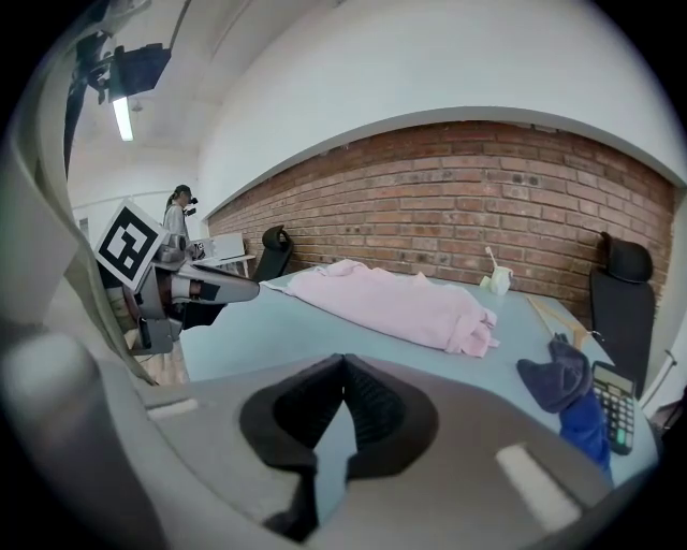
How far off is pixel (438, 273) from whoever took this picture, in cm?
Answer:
65.8 centimeters
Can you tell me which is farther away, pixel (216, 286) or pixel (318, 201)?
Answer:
pixel (318, 201)
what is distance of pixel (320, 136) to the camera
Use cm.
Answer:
67.5 centimeters
